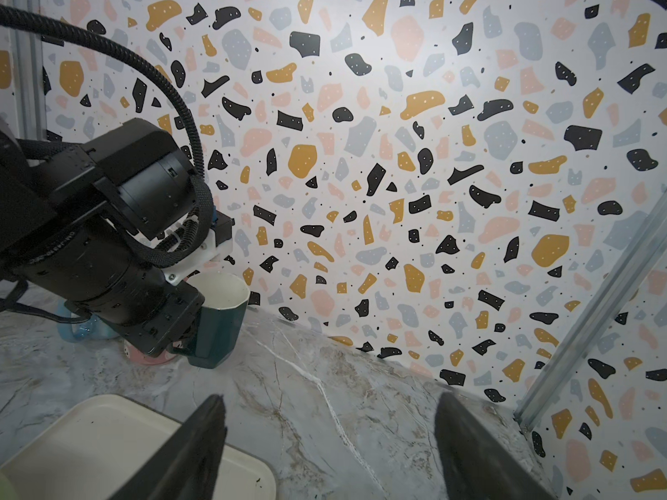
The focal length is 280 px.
### distance from camera to the teal mug seen at [221, 324]? Measure in metres.
0.360

### What's the straight distance from the surface at [344, 140] over to the teal mug seen at [221, 324]? Measure in metres.
0.375

### Measure the surface at [274, 133] to the surface at [536, 216], straight line. Measure in metres.
0.519

### From where this photo was taken, how far away is the surface at [469, 309]? Measure in metres.
0.598

### How far off is the surface at [425, 170] from whoever took this picture? Measure in metres.
0.532

